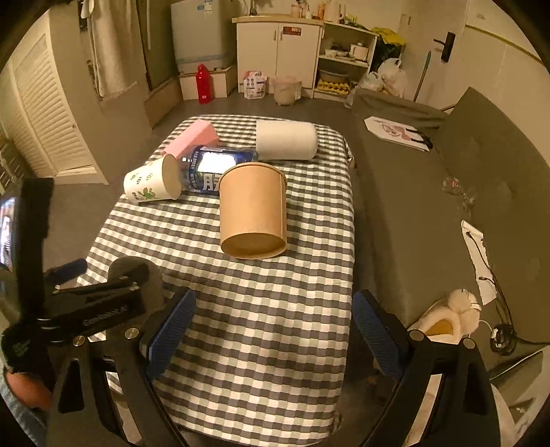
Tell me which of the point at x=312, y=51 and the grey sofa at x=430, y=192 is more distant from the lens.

The point at x=312, y=51

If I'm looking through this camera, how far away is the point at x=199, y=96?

Around 154.8 centimeters

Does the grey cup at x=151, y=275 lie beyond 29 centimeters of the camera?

No

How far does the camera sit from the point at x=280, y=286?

Around 24.0 centimeters

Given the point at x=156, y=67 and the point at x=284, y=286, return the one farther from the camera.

The point at x=156, y=67

